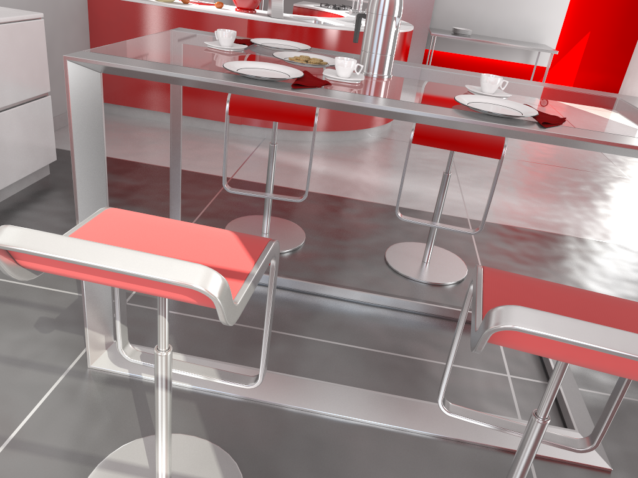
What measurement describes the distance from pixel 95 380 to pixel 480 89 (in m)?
1.51

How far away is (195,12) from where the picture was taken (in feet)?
13.0

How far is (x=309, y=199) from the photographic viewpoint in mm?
3350

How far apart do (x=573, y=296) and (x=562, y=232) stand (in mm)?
2451

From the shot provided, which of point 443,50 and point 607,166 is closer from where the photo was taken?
point 607,166

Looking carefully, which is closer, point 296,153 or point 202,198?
point 202,198

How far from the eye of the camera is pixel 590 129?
1377 millimetres

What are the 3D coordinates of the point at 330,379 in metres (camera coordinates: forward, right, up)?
(1.93, 0.04, -0.49)

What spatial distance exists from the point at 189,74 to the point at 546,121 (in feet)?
2.93

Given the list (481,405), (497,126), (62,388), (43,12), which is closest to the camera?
(497,126)

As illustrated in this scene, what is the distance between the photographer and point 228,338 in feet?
6.74

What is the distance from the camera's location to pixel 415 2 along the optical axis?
731 cm

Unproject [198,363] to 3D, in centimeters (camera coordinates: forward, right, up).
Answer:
(185, -40, -42)

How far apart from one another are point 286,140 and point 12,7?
1.99m

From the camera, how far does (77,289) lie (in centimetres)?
222

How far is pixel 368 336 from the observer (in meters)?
2.18

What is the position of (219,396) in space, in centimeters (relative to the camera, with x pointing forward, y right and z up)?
(179, -32, -51)

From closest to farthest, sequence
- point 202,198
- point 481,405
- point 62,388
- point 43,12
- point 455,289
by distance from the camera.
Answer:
point 62,388 < point 481,405 < point 455,289 < point 202,198 < point 43,12

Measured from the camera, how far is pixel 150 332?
203 cm

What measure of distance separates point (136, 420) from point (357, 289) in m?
1.09

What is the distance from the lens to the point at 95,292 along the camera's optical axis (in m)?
1.73

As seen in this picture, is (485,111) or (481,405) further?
(481,405)

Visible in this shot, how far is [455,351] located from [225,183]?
152 cm
